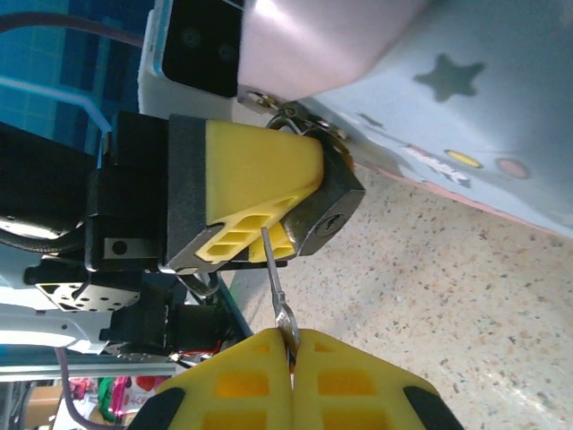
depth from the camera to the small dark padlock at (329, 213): 11 cm.
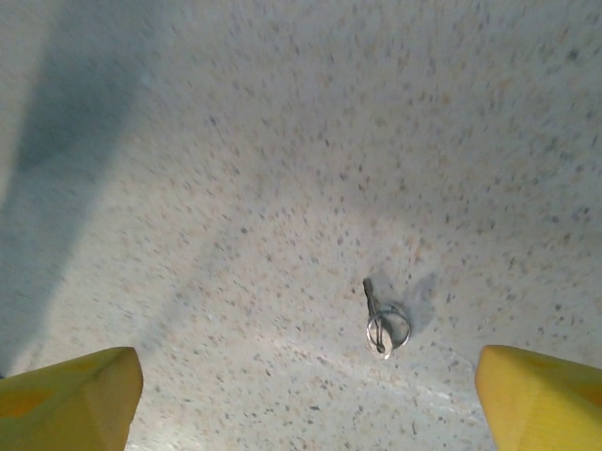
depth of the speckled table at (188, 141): 25 cm.
